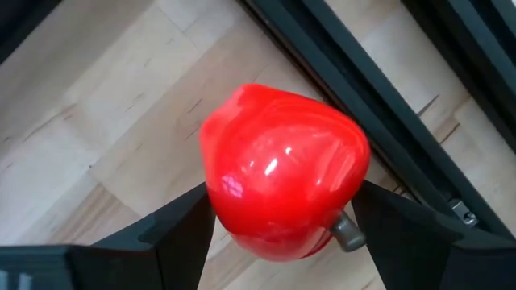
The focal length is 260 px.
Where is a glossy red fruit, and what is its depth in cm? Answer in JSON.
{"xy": [285, 148], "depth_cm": 7.8}
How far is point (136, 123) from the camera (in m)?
0.118
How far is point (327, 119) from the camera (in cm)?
8.2
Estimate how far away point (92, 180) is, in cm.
12.1
